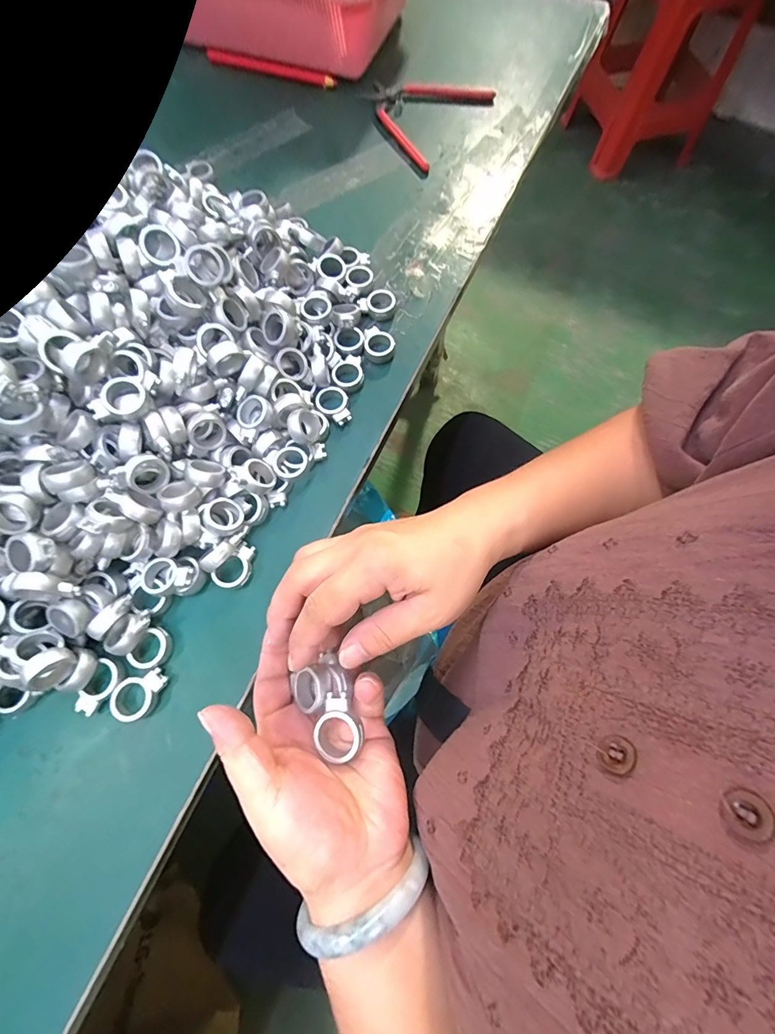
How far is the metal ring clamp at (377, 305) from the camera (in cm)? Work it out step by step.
Opposite edges: (358, 305), (396, 305)
Physical span parallel to the image plane ≈ 3.4 cm
Apparent span = 396 - 358 = 38 px
Focal length ≈ 410 px
Distance from the camera = focal length * physical span / apparent span = 410 * 3.4 / 38 = 36.7 cm
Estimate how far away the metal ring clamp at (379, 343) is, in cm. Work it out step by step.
Opposite edges: (376, 327), (376, 364)
Physical span parallel to the image plane ≈ 3.2 cm
Apparent span = 364 - 327 = 37 px
Distance from the camera = focal length * physical span / apparent span = 410 * 3.2 / 37 = 35.5 cm
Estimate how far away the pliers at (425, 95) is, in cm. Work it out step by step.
Opposite edges: (362, 98), (495, 98)
Physical span parallel to the image plane ≈ 14.6 cm
Apparent span = 495 - 362 = 133 px
Distance from the camera = focal length * physical span / apparent span = 410 * 14.6 / 133 = 45.0 cm
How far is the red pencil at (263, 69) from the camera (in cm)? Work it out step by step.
Opposite edges: (205, 54), (336, 83)
Physical span parallel to the image plane ≈ 15.6 cm
Apparent span = sqrt((336 - 205)^2 + (83 - 54)^2) = 134 px
Distance from the camera = focal length * physical span / apparent span = 410 * 15.6 / 134 = 47.7 cm
